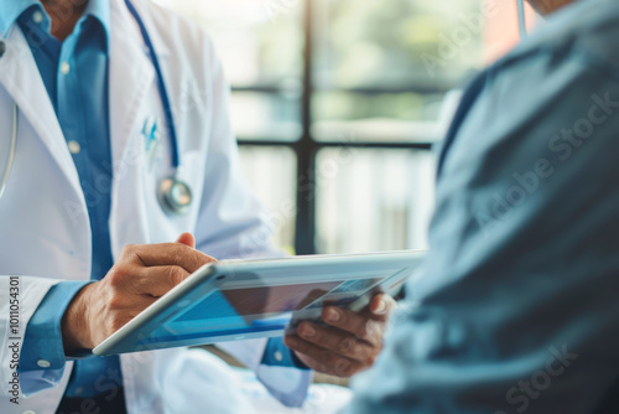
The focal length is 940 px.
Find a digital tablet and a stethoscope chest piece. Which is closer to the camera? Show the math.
Digital tablet: at (259, 299), depth ≈ 70.8 cm
Stethoscope chest piece: at (176, 196), depth ≈ 95.8 cm
Comparison: 70.8 < 95.8
Closer to the camera: digital tablet
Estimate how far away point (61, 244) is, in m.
0.87
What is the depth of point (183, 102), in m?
1.02
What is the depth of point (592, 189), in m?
0.50
